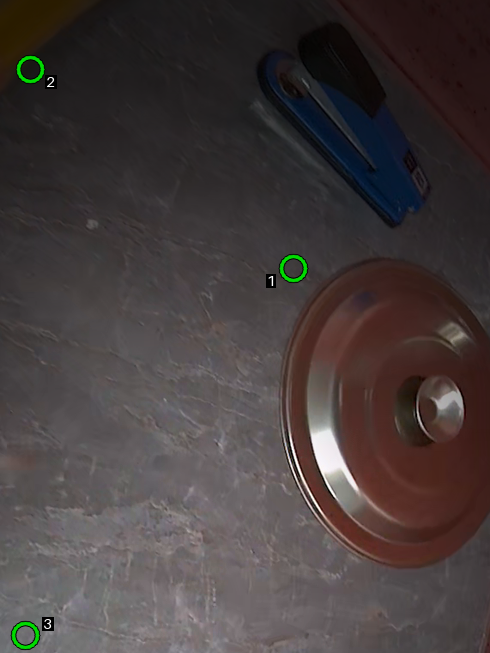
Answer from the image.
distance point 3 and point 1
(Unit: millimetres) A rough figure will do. 306
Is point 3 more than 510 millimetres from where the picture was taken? no
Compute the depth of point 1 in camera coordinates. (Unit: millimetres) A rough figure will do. 463
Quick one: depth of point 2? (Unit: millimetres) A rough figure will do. 391
